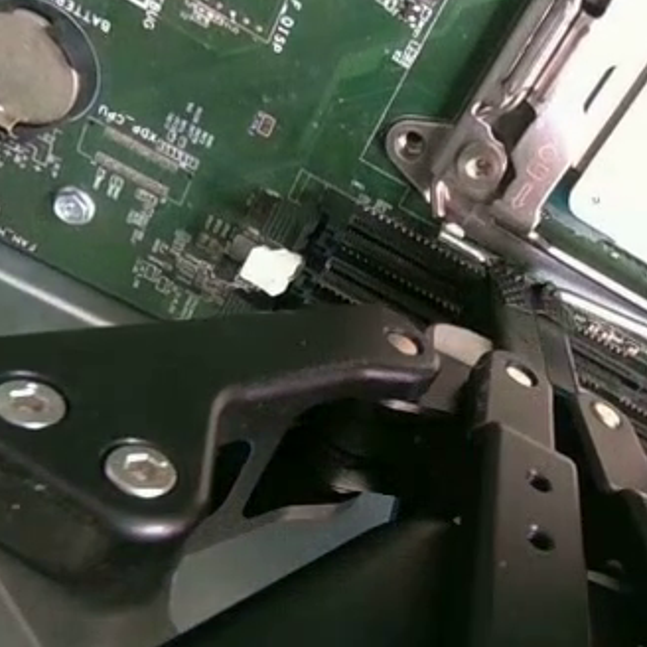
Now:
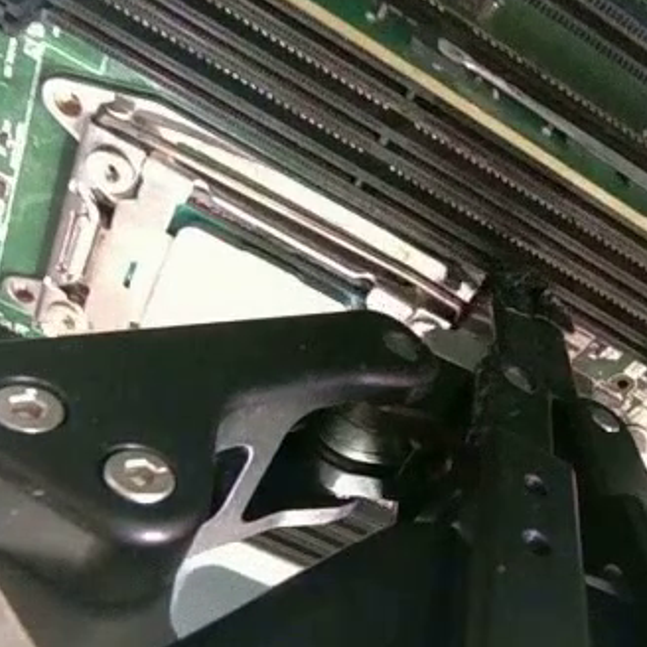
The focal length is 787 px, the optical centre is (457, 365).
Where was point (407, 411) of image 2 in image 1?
moved
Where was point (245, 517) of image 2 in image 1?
on the gripper
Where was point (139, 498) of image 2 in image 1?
on the gripper
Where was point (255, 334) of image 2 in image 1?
on the gripper
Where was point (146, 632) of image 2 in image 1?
on the gripper
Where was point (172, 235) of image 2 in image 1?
out of view
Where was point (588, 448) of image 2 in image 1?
on the gripper
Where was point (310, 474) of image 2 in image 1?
on the gripper
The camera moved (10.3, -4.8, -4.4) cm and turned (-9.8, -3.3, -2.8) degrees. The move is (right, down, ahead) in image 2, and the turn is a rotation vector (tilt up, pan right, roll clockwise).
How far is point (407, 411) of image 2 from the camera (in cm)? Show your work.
Match in image 1: it moved, so can't triangulate
Estimated depth ≈ 11.2 cm
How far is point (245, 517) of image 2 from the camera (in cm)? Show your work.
Match in image 1: it moves with the camera, so can't triangulate
Estimated depth ≈ 9.8 cm
